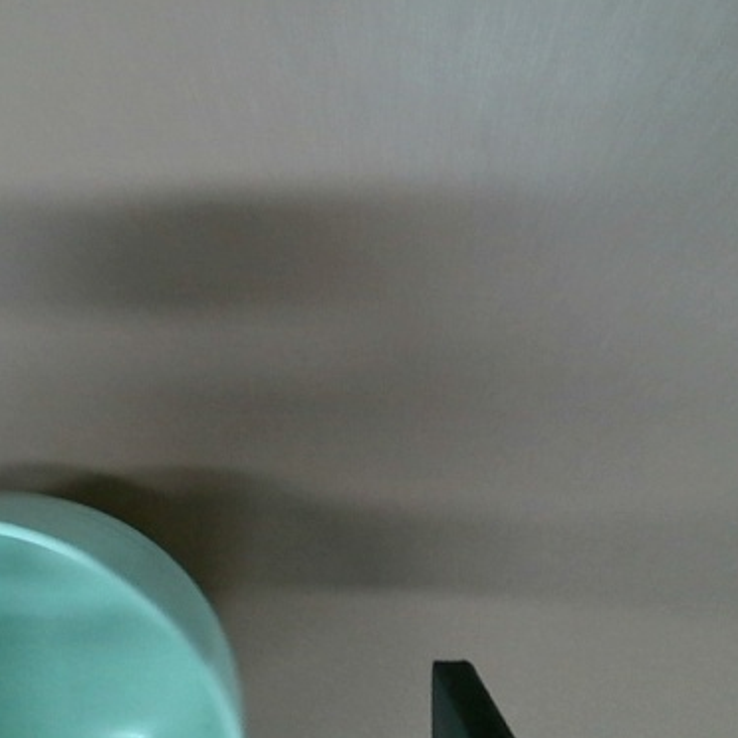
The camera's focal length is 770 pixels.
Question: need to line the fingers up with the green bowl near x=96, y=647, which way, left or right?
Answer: My answer: left.

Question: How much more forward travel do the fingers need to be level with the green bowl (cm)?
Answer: 7.8 cm more.

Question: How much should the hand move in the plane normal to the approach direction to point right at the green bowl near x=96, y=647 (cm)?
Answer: The gripper should go 4.0 cm to the left and 2.9 cm down.

